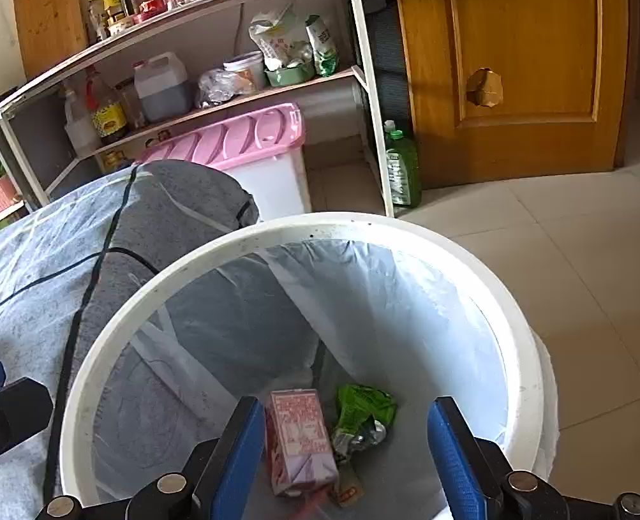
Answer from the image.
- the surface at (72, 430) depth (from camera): 6.3in
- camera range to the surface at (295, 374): 12.6in
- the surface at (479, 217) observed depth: 41.7in
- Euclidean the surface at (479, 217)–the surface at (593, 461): 29.1in
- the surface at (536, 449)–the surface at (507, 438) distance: 0.5in
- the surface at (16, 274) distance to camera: 13.0in
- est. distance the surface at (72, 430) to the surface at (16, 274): 10.7in
